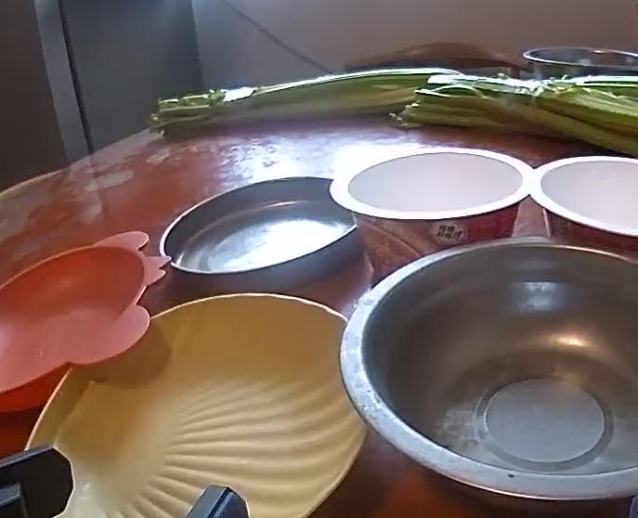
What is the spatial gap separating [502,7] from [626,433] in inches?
54.90

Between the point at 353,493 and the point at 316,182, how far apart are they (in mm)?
266

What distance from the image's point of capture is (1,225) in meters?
0.57

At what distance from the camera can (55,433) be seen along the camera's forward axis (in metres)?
0.22

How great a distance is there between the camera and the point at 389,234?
0.28 meters

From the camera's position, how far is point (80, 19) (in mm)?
1033

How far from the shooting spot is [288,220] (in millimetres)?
405

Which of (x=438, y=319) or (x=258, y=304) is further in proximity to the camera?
(x=258, y=304)

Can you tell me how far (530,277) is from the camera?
0.23 metres

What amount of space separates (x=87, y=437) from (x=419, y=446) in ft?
0.50

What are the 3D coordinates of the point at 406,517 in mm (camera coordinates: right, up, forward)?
(27, -86, 175)

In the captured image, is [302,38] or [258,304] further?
[302,38]

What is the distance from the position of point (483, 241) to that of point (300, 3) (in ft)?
4.56

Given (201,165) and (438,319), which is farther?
(201,165)

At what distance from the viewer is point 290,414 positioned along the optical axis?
0.735 ft

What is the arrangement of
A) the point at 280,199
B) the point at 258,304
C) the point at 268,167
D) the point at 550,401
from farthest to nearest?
the point at 268,167
the point at 280,199
the point at 258,304
the point at 550,401

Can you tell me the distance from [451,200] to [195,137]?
0.46 m

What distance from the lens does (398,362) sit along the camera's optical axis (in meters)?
0.21

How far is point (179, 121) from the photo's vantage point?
0.75 meters

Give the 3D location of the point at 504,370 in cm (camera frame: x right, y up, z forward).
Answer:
(7.7, -4.6, 22.5)

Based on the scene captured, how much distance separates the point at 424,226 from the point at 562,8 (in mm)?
1327

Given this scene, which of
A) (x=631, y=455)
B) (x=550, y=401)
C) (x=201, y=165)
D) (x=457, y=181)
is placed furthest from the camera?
(x=201, y=165)

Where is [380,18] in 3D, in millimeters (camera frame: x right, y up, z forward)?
(134, 640, 1421)
